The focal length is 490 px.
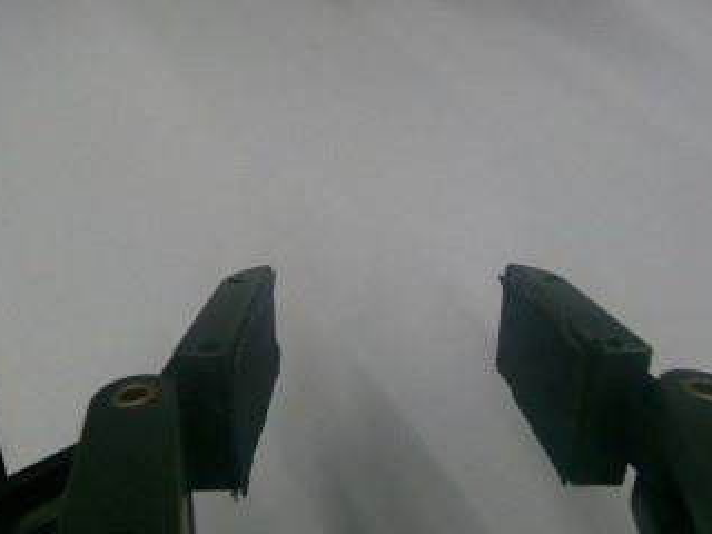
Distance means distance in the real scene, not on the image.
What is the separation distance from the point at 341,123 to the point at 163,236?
0.088 meters

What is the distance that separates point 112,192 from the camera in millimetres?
173

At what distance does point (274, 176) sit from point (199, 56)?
0.089 metres

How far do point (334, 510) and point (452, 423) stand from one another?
0.039 metres

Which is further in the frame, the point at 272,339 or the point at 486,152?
the point at 486,152

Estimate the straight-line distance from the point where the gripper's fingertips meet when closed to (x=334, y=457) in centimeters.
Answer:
4.7

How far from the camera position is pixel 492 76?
233 mm

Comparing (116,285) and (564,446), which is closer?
(564,446)

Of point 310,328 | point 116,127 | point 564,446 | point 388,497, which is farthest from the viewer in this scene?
point 116,127

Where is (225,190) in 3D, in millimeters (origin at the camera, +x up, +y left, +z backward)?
(28, 48, -178)

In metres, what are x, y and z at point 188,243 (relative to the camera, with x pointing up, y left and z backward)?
(0.008, 0.057, -0.162)

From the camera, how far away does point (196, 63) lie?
8.77 inches

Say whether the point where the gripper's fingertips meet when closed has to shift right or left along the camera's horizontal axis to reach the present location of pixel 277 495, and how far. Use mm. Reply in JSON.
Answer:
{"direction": "left", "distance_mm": 27}

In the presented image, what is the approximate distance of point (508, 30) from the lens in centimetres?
26.0

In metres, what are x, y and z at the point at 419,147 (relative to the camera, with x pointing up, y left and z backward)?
(0.049, -0.026, -0.199)

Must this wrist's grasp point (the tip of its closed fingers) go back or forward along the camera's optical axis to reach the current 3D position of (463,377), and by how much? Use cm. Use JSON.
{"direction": "forward", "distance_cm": 2.9}

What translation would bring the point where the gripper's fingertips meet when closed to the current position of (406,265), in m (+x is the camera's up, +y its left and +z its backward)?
(0.007, -0.010, -0.051)

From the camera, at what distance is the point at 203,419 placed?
7.0cm

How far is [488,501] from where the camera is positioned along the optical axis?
0.122 m

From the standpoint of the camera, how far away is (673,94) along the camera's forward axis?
23.5 cm

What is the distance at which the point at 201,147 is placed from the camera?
0.623 feet

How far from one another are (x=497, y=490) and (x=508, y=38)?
0.225 m

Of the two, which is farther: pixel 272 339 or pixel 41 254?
pixel 41 254

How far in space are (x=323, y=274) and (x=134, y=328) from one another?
0.060 metres

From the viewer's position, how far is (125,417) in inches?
2.40

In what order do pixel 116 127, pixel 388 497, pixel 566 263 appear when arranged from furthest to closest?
pixel 116 127
pixel 566 263
pixel 388 497

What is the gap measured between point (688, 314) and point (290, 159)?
150 millimetres
